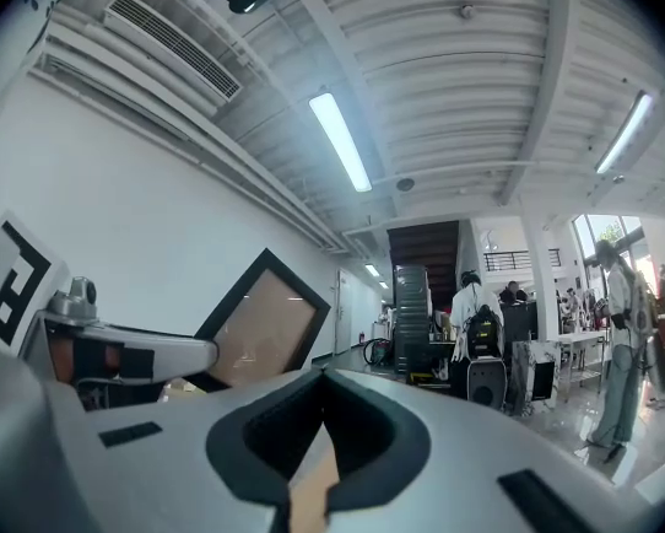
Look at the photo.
Question: How far is pixel (228, 349) from where the picture was taken, in meters?
Answer: 0.14 m

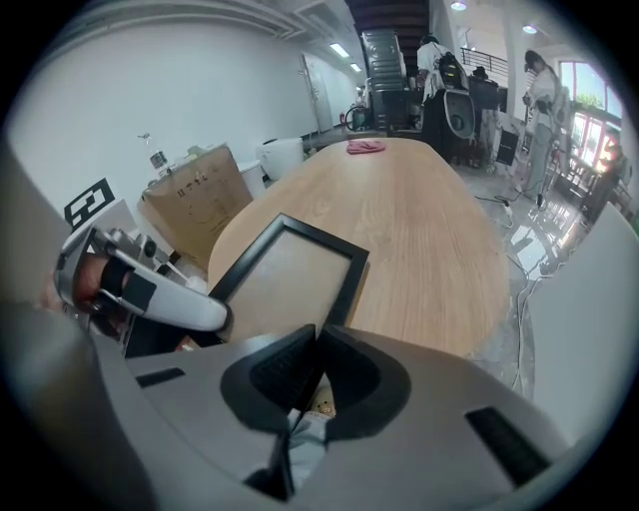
Question: How far is pixel (319, 148) from where the picture was taken, in meters?
Answer: 2.13 m

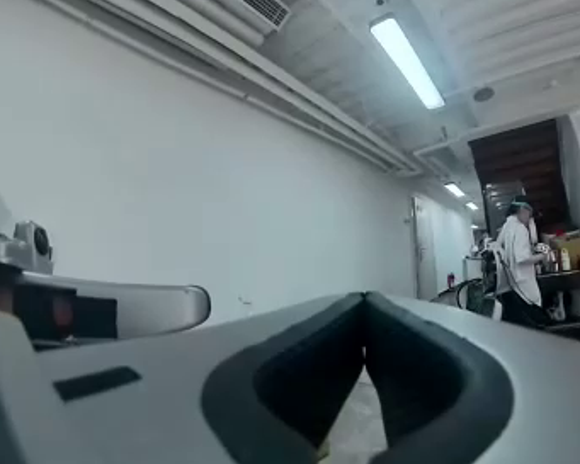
Question: How far is pixel (563, 133) from where the picture was taken, in meters?
Answer: 1.83 m

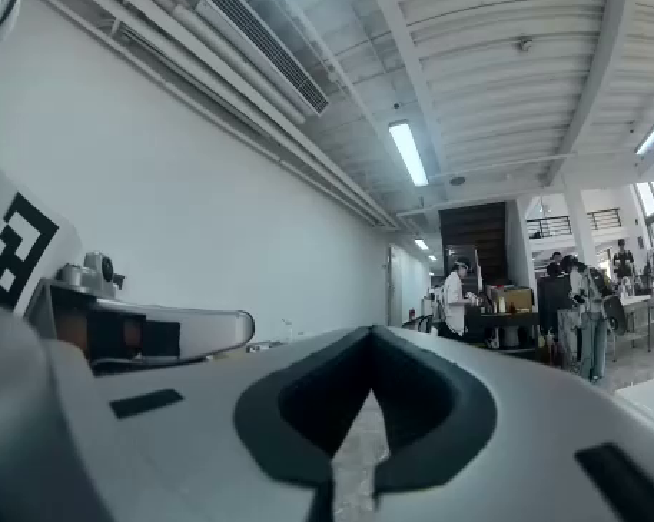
Question: How far is pixel (470, 236) from where the picture was taken, in meters?
Answer: 3.51 m

